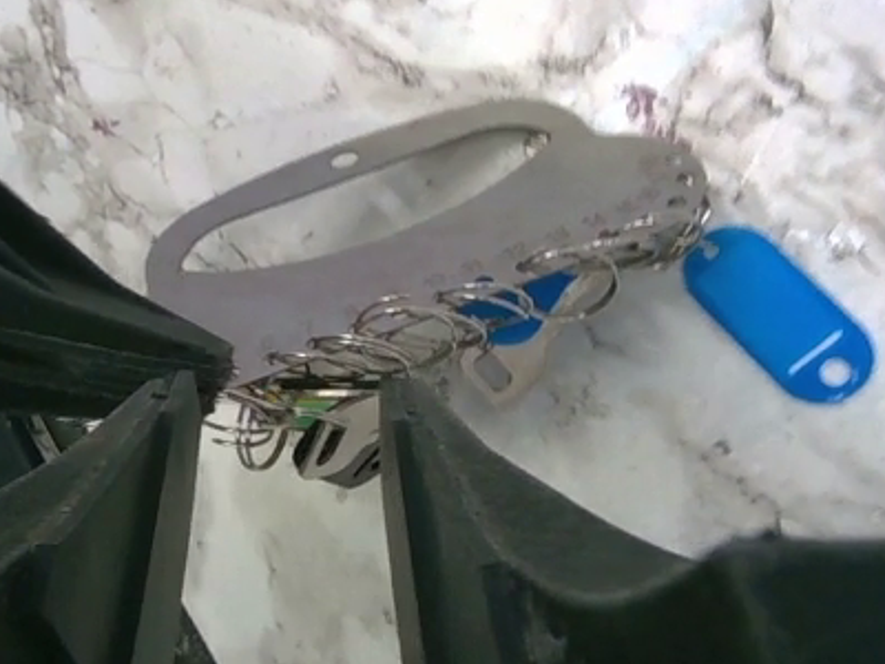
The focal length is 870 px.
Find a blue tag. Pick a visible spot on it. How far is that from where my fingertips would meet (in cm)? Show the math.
Where the fingertips would meet: at (284, 399), depth ≈ 14.9 cm
Blue tag: at (795, 333), depth ≈ 20.0 cm
Forward = object depth - fingertip depth = 20.0 - 14.9 = 5.1 cm
Right of the fingertips ≈ 11.7 cm
Down from the fingertips ≈ -0.8 cm
Straight-line distance = √(forward² + right² + down²) = √(5.1² + 11.7² + (-0.8)²) = 12.8 cm
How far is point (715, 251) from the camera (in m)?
0.21
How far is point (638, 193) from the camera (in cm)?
20.0
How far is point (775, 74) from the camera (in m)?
0.21
